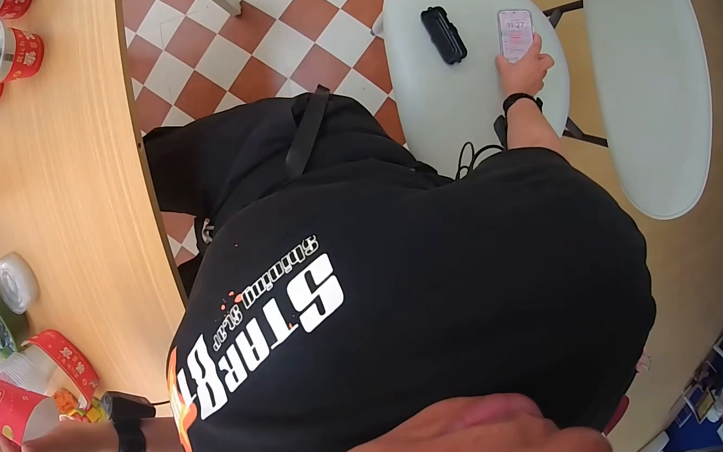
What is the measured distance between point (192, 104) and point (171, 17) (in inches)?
12.48

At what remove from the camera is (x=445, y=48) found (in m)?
0.54

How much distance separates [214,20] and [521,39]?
87.9 centimetres

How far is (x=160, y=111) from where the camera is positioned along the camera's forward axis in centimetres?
91.7

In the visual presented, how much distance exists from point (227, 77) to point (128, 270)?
2.539 feet

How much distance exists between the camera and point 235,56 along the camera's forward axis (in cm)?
89.0

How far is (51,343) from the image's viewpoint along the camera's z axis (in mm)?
361

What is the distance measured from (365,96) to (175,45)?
654 mm

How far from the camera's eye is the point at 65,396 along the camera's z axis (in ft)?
1.47

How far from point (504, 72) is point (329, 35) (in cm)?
59.5

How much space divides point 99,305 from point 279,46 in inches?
34.11

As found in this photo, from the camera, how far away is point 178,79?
89.3cm

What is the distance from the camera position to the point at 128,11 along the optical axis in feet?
2.47

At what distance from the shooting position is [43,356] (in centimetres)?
35.6

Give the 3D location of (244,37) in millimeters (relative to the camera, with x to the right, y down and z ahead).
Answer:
(-344, -586, 872)

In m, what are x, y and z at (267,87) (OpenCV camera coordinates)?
(-0.284, -0.432, 0.947)

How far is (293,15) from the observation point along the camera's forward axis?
865 millimetres

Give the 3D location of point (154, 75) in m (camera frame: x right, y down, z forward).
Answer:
(-0.672, -0.503, 0.872)
